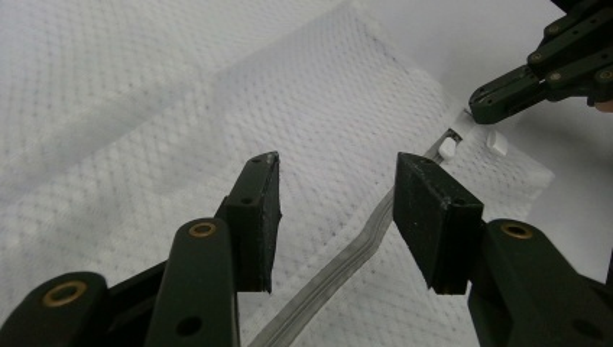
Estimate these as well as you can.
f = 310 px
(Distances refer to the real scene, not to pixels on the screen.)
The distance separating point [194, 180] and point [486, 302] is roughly 13 centimeters.
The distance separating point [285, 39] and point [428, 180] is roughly 17 centimeters.
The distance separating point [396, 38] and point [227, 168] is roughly 18 centimeters.
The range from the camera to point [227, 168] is 17 centimeters.
